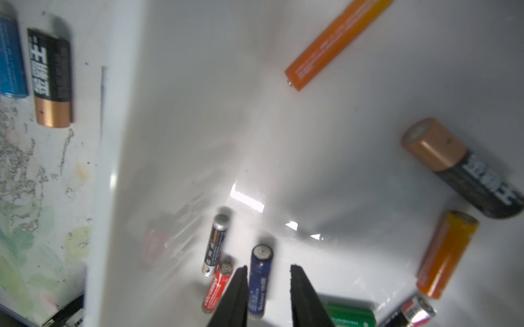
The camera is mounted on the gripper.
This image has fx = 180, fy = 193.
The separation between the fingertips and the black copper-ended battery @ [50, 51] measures 6 inches.
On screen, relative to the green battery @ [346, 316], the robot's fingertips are higher.
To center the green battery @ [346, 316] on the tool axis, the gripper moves 2 inches right and 2 inches down.
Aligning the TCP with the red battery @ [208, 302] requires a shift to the left.
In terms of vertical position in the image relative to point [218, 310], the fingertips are further up.
